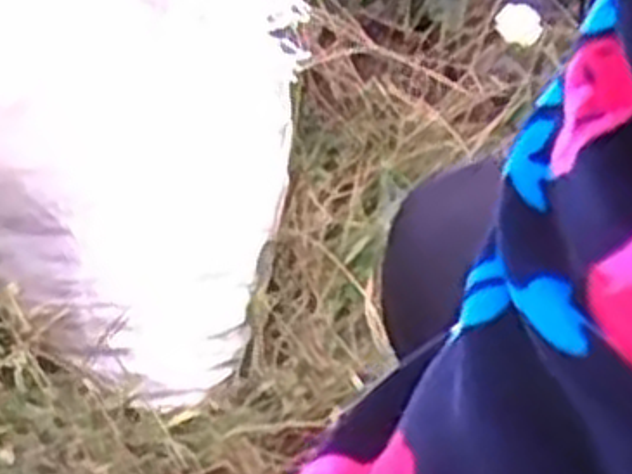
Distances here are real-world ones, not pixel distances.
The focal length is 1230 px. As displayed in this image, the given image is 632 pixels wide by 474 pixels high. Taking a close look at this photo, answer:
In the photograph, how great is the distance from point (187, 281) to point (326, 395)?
14.6 cm

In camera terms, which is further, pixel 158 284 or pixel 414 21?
pixel 414 21

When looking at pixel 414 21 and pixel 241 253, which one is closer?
pixel 241 253

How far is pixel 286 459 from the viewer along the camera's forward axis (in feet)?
2.67

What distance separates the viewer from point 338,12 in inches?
36.84

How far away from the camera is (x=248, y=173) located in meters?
0.95

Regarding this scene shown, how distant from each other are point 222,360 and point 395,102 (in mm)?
250

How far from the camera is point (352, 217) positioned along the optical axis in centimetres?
99.5

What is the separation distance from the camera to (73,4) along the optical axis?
2.707 feet

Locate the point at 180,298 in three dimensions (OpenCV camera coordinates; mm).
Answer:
(-102, 47, 923)

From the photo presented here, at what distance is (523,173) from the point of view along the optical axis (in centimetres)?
22.9

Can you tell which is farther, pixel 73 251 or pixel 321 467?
pixel 73 251

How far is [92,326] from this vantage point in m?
0.90

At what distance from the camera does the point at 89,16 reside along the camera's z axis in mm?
832

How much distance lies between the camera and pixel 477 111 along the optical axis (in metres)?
1.03

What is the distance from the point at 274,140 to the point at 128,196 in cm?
12.8

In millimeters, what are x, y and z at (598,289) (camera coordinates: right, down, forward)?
(45, 8, 206)

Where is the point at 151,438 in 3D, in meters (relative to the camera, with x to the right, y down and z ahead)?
(-0.111, 0.136, 0.823)

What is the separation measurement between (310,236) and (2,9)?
315mm

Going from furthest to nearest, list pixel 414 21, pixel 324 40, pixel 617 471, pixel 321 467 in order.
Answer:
pixel 414 21
pixel 324 40
pixel 321 467
pixel 617 471

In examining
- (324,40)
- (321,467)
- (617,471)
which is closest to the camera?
(617,471)

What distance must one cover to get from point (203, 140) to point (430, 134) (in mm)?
201
